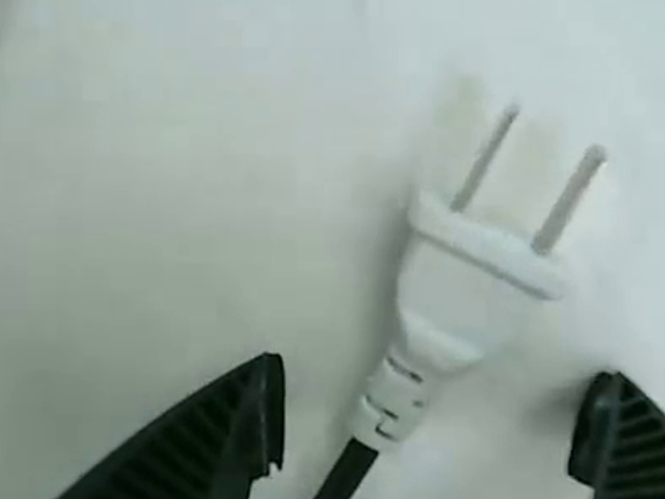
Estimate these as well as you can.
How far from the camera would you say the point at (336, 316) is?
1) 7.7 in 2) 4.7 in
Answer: 2
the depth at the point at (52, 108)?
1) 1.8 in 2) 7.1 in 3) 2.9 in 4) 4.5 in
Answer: 4
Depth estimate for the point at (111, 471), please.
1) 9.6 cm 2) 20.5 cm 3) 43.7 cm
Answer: 1
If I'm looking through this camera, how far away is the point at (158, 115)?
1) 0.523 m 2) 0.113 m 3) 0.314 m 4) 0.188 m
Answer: 2
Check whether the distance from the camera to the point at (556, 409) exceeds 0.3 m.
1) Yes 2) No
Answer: 2
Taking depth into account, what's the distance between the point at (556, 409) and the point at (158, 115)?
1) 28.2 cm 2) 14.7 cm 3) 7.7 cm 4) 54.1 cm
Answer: 3
